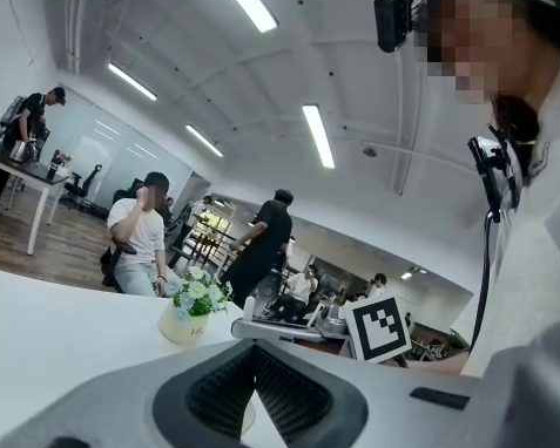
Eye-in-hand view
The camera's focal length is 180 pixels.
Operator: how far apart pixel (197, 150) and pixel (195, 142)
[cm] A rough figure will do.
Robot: That's roughly 27 cm.
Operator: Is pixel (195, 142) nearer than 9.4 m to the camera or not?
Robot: Yes
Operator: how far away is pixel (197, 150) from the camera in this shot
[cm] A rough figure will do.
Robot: Close to 511 cm.
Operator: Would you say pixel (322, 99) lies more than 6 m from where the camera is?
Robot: No
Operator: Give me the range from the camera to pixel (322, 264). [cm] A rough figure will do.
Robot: That's 469 cm.
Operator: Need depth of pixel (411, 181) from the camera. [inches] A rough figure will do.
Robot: About 114 in from the camera.
